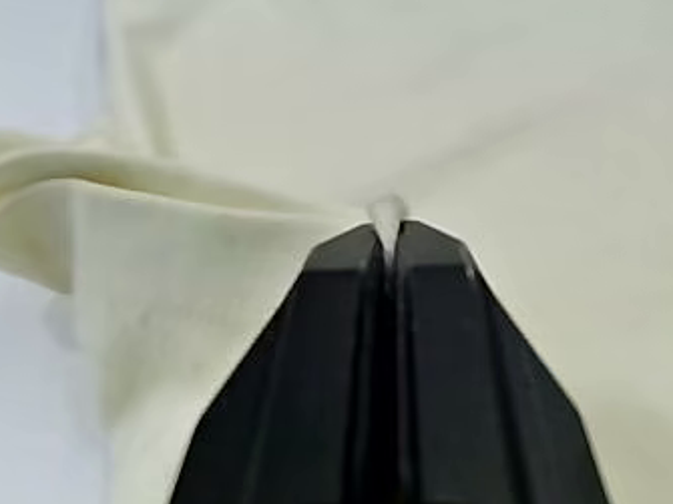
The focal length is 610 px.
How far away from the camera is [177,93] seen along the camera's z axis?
0.231 m

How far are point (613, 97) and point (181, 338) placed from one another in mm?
171

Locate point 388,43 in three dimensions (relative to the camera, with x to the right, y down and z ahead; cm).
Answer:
(2.1, -8.6, 24.6)

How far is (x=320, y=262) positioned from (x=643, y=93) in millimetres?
181

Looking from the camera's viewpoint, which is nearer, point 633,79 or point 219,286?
point 219,286

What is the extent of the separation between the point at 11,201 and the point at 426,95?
138mm

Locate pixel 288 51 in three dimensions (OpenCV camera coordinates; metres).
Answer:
(-0.019, -0.080, 0.245)

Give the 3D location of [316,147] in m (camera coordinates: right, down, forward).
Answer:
(-0.006, -0.034, 0.199)

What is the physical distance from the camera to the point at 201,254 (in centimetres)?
12.4

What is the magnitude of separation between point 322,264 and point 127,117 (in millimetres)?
164

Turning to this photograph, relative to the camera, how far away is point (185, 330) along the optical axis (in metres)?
0.123

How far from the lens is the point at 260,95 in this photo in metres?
0.226

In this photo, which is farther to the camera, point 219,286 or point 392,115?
point 392,115

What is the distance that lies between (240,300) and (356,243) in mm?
44

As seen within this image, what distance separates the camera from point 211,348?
4.76 inches

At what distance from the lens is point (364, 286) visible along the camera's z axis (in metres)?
0.075

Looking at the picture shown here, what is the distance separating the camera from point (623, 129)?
194mm

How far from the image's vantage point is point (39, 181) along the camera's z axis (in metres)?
0.130

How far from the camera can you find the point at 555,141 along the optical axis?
0.633 feet

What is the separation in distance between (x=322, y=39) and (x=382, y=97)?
0.159 feet
